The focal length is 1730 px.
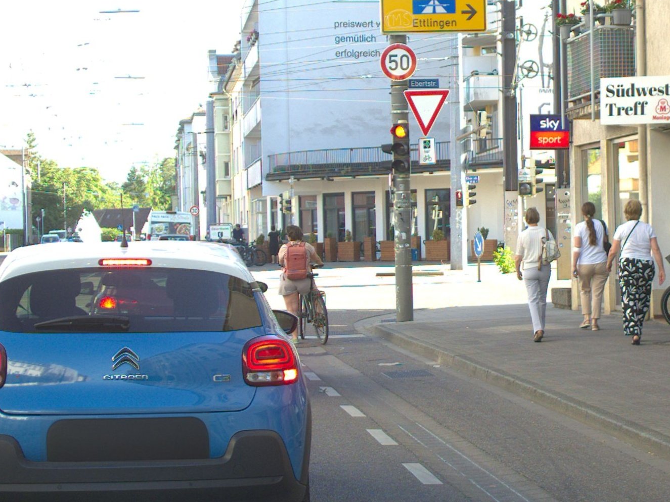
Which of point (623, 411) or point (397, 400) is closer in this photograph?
point (623, 411)

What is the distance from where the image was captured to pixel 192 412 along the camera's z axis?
294 inches

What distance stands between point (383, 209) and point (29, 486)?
6883 centimetres

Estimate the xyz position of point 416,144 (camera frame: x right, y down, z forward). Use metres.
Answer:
(3.70, -4.81, 78.78)

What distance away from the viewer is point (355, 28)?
78.4 metres

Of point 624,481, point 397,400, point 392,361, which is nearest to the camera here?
point 624,481

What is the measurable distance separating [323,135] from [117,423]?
71029 millimetres

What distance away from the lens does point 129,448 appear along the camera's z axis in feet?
24.4

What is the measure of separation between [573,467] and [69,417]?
181 inches

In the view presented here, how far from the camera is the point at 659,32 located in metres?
23.3

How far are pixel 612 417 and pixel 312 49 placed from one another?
66.0 m

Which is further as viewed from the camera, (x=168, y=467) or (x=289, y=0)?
(x=289, y=0)

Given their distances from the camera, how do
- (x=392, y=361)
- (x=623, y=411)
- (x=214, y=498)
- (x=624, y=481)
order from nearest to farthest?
(x=214, y=498)
(x=624, y=481)
(x=623, y=411)
(x=392, y=361)

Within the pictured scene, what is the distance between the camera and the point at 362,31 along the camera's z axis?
3087 inches

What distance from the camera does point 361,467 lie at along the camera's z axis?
11417 mm

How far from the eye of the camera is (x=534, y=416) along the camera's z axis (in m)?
14.3

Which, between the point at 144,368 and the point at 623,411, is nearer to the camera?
the point at 144,368

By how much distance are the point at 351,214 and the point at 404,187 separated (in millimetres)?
3740

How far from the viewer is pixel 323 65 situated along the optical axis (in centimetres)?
7817

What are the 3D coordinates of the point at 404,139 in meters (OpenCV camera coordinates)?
(3.16, -5.05, 78.75)

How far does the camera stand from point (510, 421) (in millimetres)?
13882

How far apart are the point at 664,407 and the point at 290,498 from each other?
6.61 metres

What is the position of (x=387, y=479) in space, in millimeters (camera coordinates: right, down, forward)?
(329, 1433, 10940)
